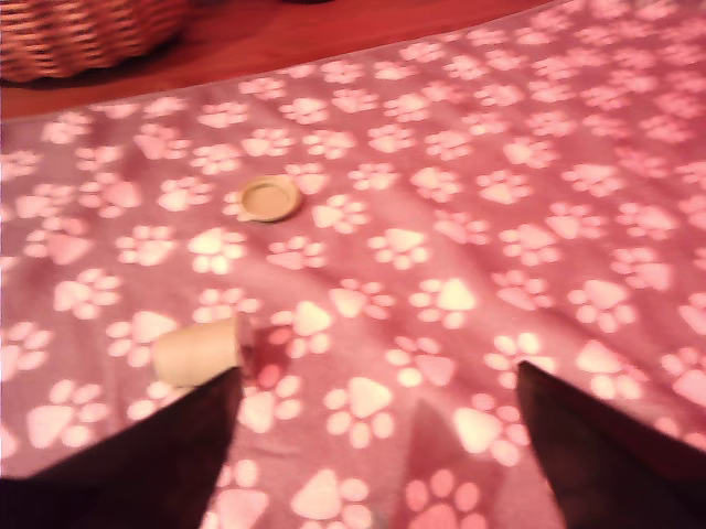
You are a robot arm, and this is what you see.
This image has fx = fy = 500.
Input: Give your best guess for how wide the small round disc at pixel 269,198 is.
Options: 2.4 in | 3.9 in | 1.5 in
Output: 1.5 in
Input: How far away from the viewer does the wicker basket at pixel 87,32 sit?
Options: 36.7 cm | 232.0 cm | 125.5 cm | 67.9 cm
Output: 36.7 cm
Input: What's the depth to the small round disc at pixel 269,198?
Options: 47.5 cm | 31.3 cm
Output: 31.3 cm
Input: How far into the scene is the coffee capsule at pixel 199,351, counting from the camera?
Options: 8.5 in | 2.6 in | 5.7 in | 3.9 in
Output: 8.5 in
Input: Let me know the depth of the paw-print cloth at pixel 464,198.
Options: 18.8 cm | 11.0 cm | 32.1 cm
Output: 32.1 cm
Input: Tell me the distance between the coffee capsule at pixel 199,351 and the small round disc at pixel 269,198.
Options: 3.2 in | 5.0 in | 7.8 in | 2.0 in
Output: 5.0 in
